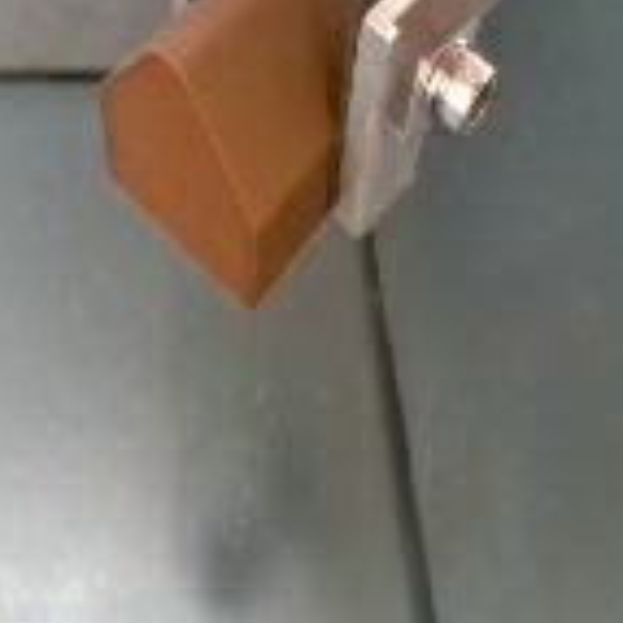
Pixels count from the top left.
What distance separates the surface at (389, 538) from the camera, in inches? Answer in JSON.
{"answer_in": 10.5}
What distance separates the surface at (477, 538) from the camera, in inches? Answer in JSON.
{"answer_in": 9.7}
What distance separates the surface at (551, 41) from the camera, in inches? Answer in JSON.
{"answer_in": 10.8}
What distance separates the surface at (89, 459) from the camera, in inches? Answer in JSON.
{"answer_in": 10.3}
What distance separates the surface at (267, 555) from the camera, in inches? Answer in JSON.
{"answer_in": 10.2}
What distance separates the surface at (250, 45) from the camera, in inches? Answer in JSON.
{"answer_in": 4.7}
